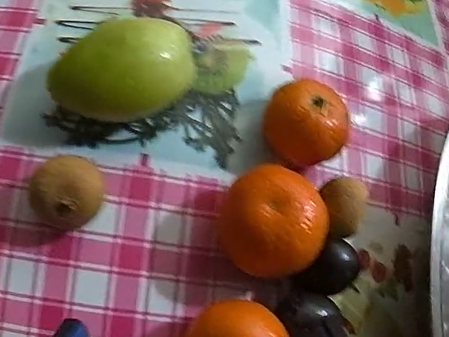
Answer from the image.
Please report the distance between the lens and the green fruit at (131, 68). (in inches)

Depth: 5.0 in.

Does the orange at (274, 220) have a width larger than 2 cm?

yes

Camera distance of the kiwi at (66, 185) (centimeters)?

I'd say 12.3 cm.

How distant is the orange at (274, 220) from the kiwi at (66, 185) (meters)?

It's about 0.068 m.

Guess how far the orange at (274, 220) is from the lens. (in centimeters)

Around 12.8 cm.

